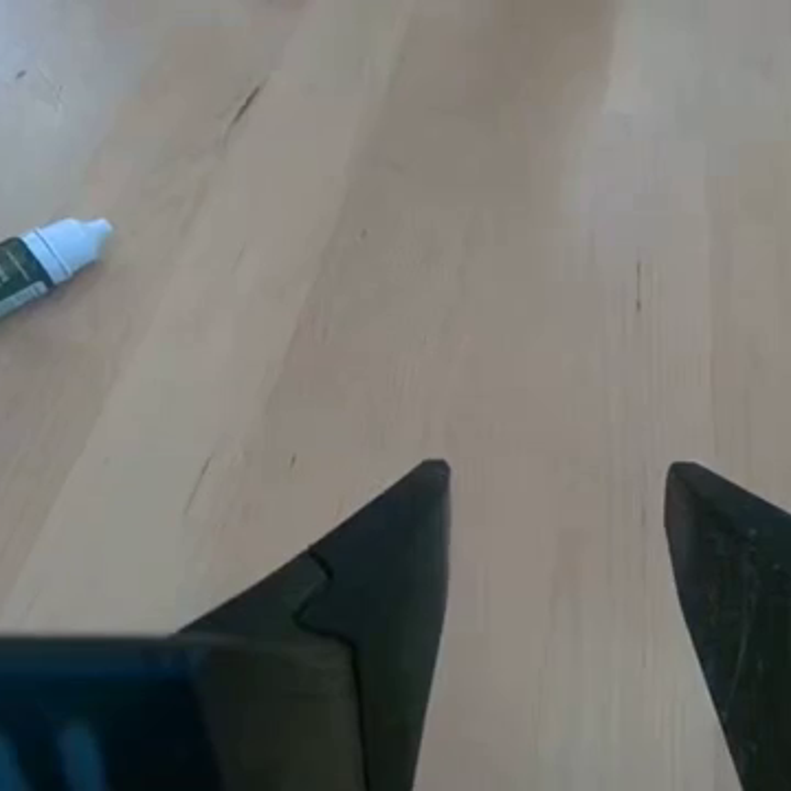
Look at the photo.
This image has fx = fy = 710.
Want the white cap at (64, 242) closer to the image centre? Push it from which side, right or left?
left

Hit the bottle at (16, 271) sideways toward the nearest side edge of the frame. Which way is that, right or left?
left

With col = int(2 * x / width), which index would the bottle at (16, 271) get, column 1 or column 0?
column 0

